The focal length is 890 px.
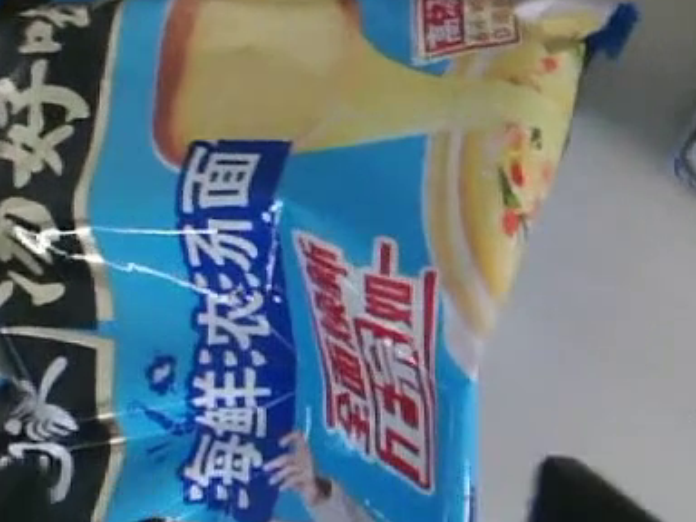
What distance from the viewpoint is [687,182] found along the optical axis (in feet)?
0.686

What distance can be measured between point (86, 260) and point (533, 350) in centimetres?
11.4

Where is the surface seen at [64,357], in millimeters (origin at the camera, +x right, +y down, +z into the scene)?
(-53, 18, 163)

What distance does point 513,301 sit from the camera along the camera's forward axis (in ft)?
0.734

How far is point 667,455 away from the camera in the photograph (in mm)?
216

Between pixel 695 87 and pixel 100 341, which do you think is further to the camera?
pixel 695 87

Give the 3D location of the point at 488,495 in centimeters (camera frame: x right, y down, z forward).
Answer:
(3.5, 5.9, 22.6)

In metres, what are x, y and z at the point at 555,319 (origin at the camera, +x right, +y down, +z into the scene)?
(0.050, 0.014, 0.221)

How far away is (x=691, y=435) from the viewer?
215mm

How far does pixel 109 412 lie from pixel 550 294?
0.367ft

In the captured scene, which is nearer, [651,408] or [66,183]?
[66,183]

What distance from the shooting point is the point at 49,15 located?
6.95 inches

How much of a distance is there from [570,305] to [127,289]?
0.363 feet

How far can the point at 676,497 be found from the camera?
0.709 feet

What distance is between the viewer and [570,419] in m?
0.221

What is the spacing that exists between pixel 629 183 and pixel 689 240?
0.019 m

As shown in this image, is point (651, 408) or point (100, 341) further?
point (651, 408)

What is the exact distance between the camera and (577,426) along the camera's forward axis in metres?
0.221

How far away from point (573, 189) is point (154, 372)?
11.3 cm

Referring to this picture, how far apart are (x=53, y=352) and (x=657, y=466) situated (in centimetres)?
14.2

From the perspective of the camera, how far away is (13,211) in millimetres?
162
